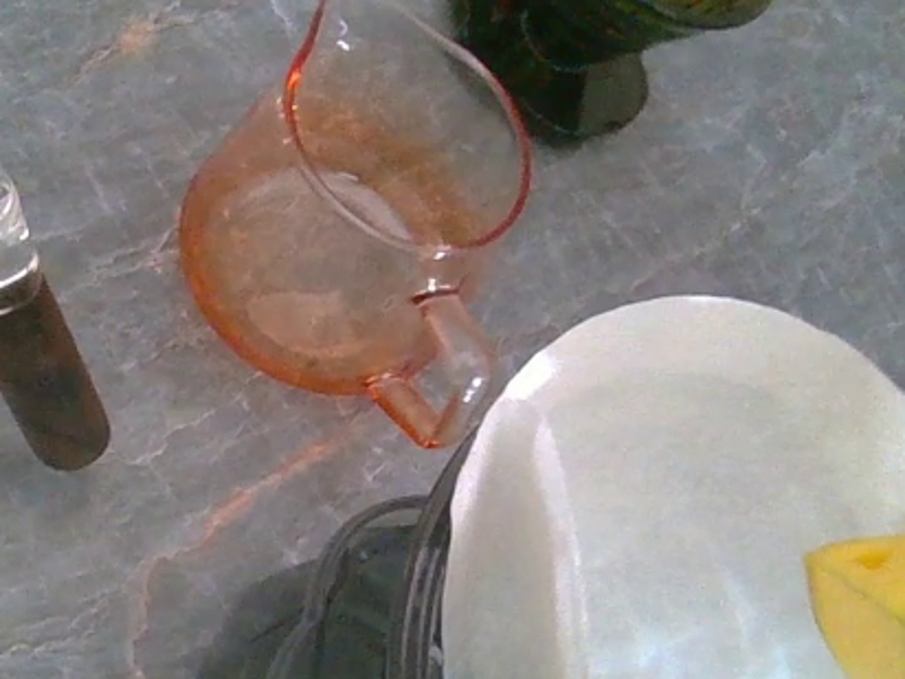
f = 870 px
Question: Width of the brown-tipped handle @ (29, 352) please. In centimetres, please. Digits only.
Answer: 2.1

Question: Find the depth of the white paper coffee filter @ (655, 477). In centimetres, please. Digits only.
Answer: 13.8

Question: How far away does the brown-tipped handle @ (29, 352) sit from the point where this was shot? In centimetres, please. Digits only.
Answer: 19.8

